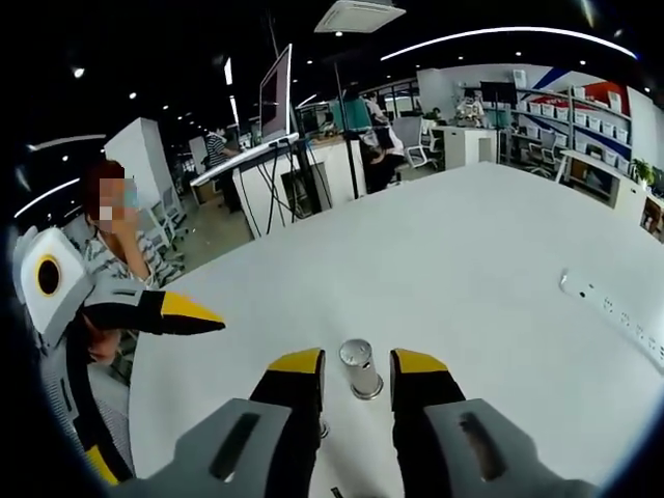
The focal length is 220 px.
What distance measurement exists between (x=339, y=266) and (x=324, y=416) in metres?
0.200

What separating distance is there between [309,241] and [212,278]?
191 mm

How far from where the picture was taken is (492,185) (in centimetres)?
48.3

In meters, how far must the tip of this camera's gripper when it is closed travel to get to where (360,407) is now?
0.061

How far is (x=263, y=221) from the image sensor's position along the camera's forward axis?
191.8 cm

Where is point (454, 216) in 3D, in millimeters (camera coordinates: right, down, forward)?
(201, -70, 366)

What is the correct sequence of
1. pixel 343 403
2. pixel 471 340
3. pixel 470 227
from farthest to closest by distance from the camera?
pixel 470 227 → pixel 471 340 → pixel 343 403

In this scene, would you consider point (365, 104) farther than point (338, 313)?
Yes

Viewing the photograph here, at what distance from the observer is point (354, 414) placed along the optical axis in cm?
13.8

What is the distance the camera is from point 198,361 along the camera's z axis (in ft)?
0.633

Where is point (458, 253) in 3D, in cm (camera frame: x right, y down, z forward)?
(15.6, -0.1, 27.7)

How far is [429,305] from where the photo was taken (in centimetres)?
21.7

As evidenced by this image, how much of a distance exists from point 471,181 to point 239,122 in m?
4.731

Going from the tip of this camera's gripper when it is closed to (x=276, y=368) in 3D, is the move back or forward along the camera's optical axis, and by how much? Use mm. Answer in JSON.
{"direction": "back", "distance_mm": 37}

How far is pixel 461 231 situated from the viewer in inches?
12.63

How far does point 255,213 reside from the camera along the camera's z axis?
1.863 meters

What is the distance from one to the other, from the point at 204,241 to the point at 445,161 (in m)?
3.672

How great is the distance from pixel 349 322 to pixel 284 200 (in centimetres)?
187.8

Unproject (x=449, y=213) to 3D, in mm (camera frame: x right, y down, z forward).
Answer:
(198, -78, 380)

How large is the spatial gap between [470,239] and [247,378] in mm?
347

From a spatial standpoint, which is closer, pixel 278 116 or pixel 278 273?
pixel 278 273

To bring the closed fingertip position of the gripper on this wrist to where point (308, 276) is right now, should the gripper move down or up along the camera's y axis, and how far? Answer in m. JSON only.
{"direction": "up", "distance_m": 0.032}

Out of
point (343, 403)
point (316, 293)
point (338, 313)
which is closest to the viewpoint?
point (343, 403)

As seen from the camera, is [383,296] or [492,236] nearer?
[383,296]

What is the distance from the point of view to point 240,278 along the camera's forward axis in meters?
0.320

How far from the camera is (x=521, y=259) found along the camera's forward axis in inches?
9.32

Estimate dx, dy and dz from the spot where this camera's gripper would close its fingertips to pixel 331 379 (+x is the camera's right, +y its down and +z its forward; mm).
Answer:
(-16, 46, 43)
